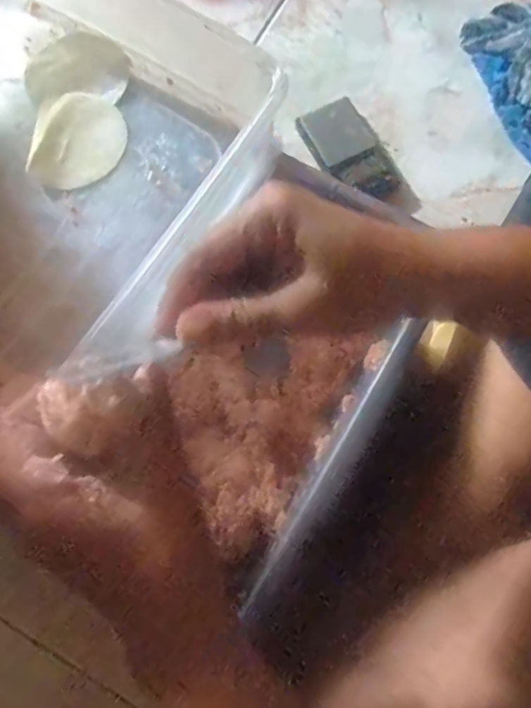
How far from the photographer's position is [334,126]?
1.651ft

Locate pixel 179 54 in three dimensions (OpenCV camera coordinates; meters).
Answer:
(-0.063, -0.219, 0.385)

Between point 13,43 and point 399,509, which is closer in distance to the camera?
point 399,509

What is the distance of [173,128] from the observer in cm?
37.8

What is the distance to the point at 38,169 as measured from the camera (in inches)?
14.57

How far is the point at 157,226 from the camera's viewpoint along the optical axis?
0.36 meters

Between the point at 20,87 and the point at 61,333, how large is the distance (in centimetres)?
19.4

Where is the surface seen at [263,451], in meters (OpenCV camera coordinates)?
(-0.002, 0.068, 0.370)

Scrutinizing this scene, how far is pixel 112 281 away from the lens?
353mm

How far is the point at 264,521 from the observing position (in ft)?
1.14

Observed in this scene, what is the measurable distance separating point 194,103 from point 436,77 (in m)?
0.29

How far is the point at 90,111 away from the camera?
0.38 m

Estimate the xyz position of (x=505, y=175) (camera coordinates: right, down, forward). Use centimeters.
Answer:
(22.8, -17.0, 50.2)

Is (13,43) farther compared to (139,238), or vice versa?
(13,43)

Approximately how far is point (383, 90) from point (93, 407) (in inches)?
18.68

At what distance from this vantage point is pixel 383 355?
0.34 metres

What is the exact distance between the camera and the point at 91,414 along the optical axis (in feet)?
0.65

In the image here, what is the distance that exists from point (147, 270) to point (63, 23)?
22.3 cm

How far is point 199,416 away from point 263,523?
0.281ft

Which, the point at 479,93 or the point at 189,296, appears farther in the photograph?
the point at 479,93

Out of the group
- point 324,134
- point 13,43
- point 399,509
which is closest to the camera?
point 399,509

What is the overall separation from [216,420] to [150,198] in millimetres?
161

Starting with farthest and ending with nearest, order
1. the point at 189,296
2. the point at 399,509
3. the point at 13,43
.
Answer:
the point at 13,43, the point at 399,509, the point at 189,296
